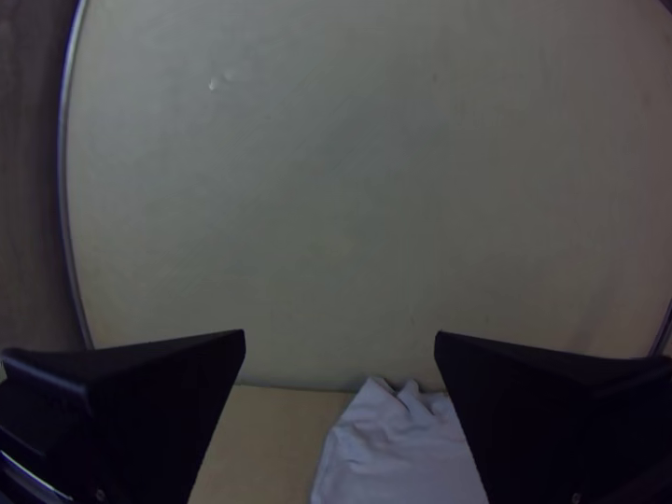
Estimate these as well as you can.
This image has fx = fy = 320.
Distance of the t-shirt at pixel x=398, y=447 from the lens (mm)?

~403 millimetres

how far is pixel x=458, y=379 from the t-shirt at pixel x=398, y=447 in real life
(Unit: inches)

~16.0 inches

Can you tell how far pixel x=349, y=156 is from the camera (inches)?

~16.5 inches

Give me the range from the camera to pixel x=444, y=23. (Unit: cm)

~35.8 centimetres

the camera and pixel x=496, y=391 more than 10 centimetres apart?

nope

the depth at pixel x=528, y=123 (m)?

~0.409 metres

